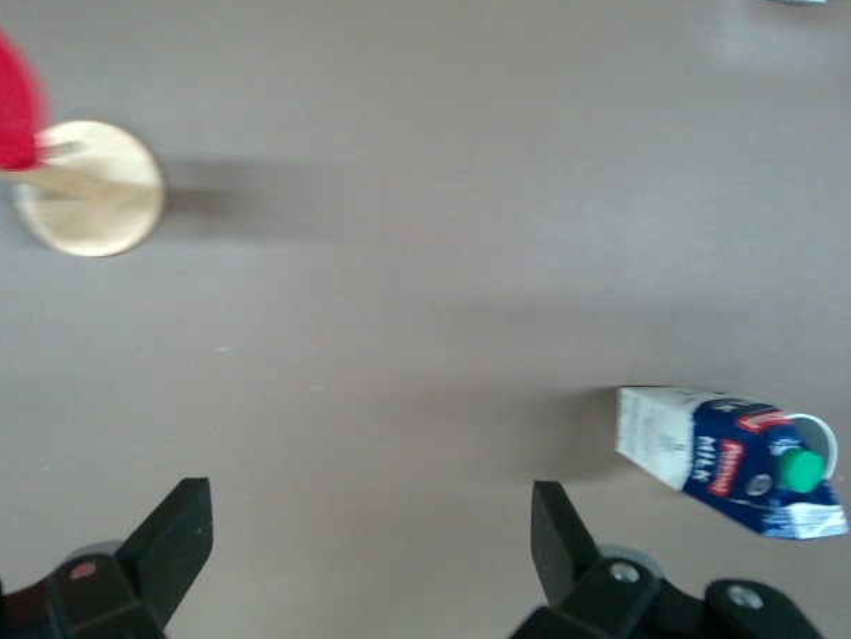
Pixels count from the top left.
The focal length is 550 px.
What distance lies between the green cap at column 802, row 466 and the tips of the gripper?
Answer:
My estimate: 15.1 inches.
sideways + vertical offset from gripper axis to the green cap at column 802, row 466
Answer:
Shift 11.8 inches to the right and 2.9 inches down.
